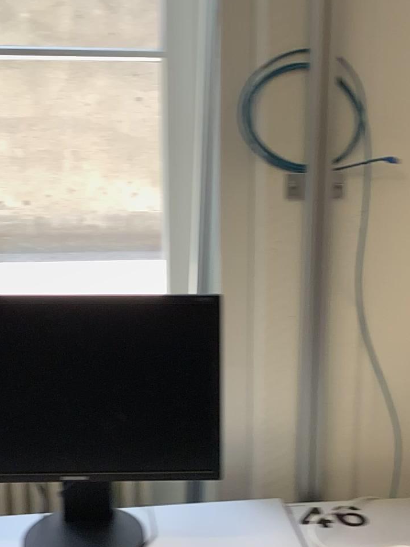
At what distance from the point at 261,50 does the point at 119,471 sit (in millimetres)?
900

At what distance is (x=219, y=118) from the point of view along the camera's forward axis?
1963 millimetres

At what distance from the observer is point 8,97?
4.29 m

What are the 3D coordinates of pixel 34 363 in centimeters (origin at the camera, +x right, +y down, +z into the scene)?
(-32, 17, 171)

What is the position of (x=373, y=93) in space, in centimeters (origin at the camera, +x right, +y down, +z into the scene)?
(36, -39, 197)

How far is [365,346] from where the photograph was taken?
2074mm

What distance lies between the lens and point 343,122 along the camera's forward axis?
1953 mm

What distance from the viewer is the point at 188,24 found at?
2.36 m

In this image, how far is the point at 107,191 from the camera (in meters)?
4.31

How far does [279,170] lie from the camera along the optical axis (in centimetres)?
196

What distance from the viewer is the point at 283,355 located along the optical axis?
80.3 inches

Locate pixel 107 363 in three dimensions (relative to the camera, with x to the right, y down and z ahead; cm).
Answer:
(-18, 17, 171)

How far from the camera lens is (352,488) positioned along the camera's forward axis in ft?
6.98
